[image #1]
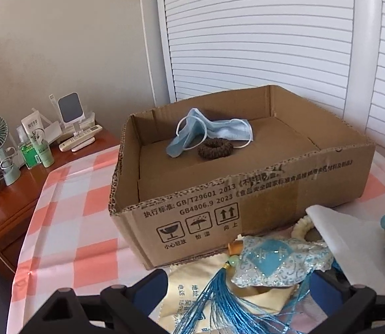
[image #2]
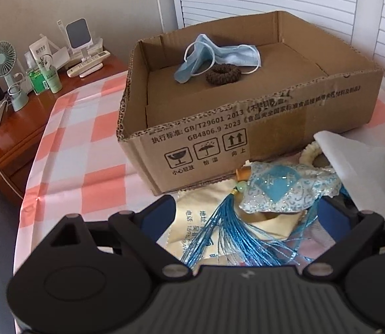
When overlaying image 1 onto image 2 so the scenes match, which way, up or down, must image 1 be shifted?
up
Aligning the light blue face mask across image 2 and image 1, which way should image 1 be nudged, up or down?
up
